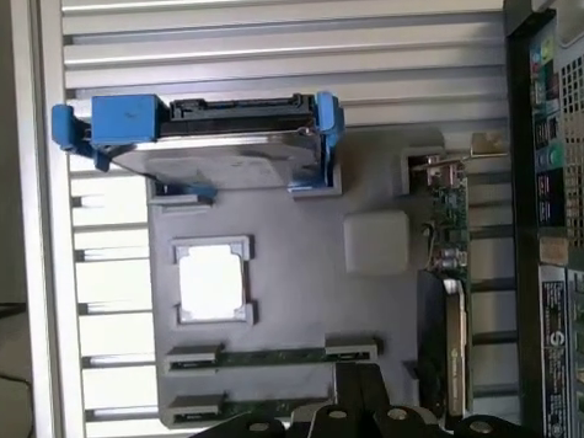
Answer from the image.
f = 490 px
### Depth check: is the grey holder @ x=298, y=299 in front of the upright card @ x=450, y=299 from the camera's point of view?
No

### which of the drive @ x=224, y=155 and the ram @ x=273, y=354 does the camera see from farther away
The ram

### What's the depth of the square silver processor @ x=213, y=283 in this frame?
0.339 m

